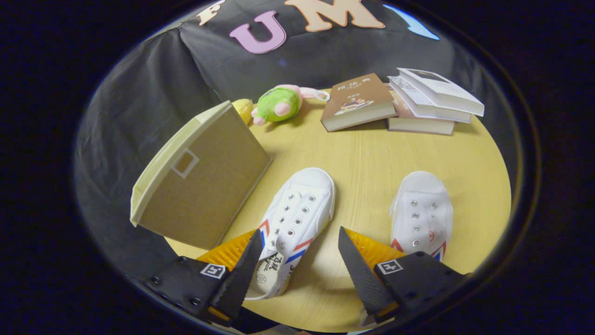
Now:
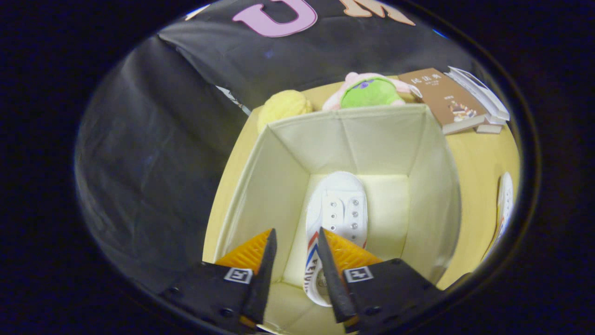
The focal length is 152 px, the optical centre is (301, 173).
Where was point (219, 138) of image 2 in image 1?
hidden
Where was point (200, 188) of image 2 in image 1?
hidden
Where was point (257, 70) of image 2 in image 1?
[240, 80]
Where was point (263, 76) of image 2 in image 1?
[244, 85]
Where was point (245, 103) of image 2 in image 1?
hidden
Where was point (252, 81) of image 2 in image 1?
[236, 88]
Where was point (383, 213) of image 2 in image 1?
hidden
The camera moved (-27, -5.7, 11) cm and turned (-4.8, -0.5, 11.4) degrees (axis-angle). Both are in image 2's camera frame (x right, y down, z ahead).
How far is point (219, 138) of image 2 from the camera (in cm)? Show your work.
In image 1: hidden, so can't triangulate
Depth ≈ 64.4 cm
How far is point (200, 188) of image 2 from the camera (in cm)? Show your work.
In image 1: hidden, so can't triangulate
Depth ≈ 55.0 cm
